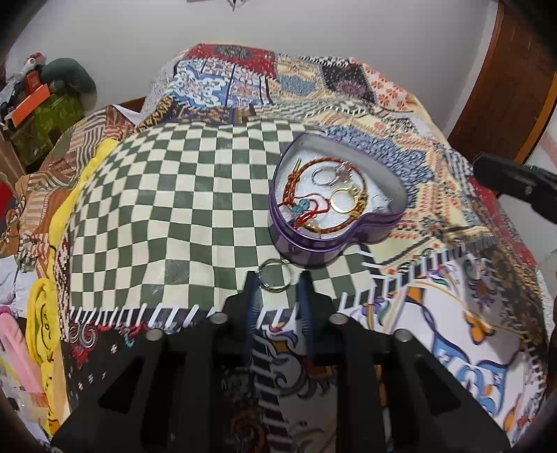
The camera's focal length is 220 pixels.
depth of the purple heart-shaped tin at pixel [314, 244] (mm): 119
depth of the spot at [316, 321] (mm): 80
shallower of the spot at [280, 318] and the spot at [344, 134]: spot at [280, 318]
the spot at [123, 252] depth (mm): 116
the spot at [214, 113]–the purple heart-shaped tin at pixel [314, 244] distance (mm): 240
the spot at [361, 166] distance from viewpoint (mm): 161
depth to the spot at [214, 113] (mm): 257
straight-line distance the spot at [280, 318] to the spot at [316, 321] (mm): 43
